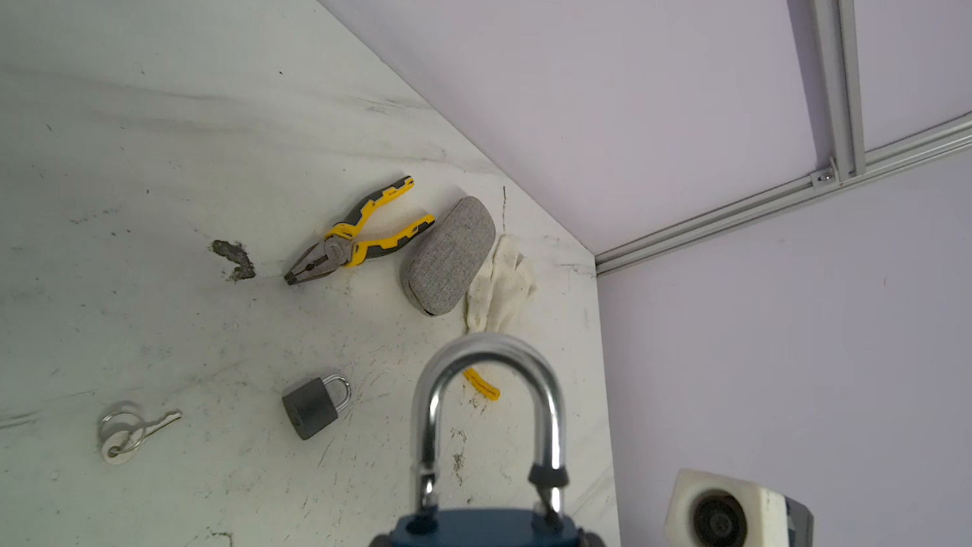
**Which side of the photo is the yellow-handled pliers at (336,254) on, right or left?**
left

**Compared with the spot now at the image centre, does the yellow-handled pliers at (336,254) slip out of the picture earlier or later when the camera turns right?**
earlier

